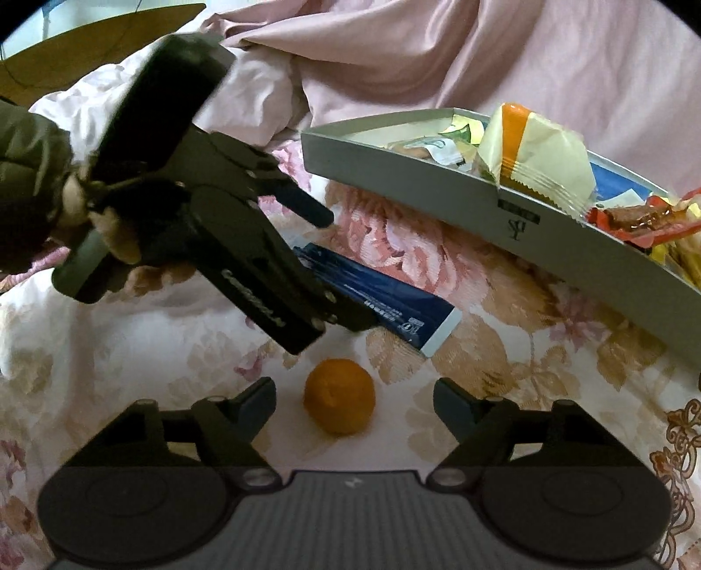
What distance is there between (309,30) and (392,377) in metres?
0.391

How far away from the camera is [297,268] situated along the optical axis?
151 millimetres

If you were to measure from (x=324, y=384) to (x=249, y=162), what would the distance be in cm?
13.5

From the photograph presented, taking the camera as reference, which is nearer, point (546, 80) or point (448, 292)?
point (448, 292)

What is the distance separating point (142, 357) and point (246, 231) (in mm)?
122

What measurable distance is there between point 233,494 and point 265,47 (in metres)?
0.457

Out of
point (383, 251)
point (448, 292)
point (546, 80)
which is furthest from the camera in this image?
point (546, 80)

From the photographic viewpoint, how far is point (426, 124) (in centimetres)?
33.6

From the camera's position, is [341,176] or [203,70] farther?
[341,176]

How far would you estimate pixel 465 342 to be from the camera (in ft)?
0.622

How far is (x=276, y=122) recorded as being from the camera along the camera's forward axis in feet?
1.295

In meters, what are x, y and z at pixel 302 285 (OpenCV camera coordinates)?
(-0.024, -0.009, 0.149)

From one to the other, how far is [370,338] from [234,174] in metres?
0.124

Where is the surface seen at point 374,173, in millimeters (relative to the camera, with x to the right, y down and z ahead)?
(12, -84, 198)

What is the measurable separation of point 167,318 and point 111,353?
5.0 centimetres

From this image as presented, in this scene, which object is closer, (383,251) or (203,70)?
(203,70)

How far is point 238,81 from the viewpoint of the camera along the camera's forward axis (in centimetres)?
31.6

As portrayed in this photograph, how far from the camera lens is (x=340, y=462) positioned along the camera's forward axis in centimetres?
14.2

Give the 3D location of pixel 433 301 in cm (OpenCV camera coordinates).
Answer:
(5.1, -0.2, 21.0)

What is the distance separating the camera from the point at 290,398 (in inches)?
6.64

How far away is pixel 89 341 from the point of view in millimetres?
180

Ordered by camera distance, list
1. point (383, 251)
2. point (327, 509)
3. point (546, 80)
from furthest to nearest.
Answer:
1. point (546, 80)
2. point (383, 251)
3. point (327, 509)

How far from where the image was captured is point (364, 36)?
295mm
